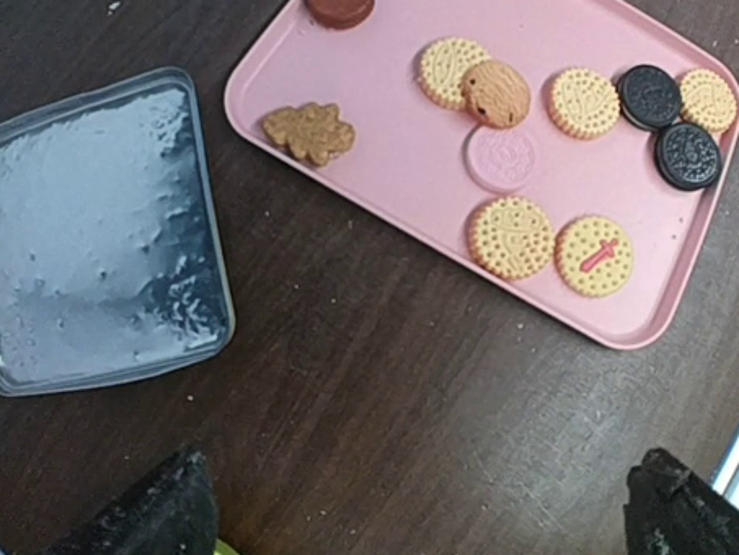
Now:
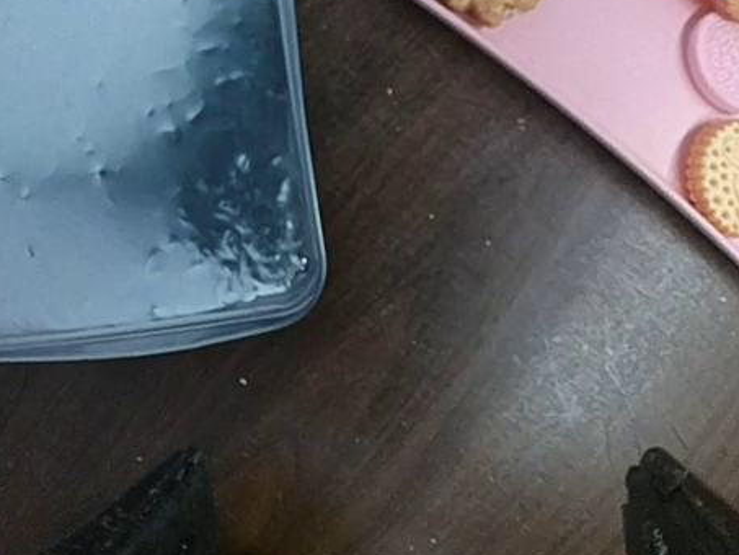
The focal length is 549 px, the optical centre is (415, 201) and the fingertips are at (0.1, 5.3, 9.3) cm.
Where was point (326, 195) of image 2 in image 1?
[234, 278]
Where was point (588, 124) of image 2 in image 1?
[389, 220]
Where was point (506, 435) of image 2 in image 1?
[363, 430]
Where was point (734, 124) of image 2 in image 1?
[501, 200]
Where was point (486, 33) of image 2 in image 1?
[318, 171]
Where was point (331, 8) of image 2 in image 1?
[231, 166]
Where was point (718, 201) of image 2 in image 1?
[491, 255]
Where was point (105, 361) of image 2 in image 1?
[105, 388]
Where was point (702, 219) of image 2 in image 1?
[482, 270]
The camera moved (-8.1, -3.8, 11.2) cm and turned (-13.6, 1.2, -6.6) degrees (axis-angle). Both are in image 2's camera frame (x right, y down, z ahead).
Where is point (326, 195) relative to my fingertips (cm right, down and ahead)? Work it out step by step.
In image 1: (234, 278)
Lens distortion: too large to triangulate
Estimated depth ≈ 19.2 cm
Right of the camera = (x - centre x) × depth / focal length = (326 - 415) × 19.2 / 549 = -3.1 cm
Down from the camera = (y - centre y) × depth / focal length = (195 - 201) × 19.2 / 549 = -0.2 cm
Offset = (right, down, depth) - fingertips = (-3.1, -0.2, 19.2) - (0.1, 5.3, 9.3) = (-3.2, -5.5, 9.9) cm
Would the fingertips close on that exact spot? no
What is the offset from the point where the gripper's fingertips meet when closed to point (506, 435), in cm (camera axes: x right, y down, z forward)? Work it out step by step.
In image 1: (363, 430)
Lens distortion: too large to triangulate
Estimated depth ≈ 19.6 cm
Right of the camera ≈ 3.5 cm
Down from the camera ≈ 8.9 cm
Offset = (right, down, depth) - fingertips = (3.5, 8.9, 19.6) - (0.1, 5.3, 9.3) = (3.4, 3.6, 10.3) cm
Would the fingertips close on that exact spot? no
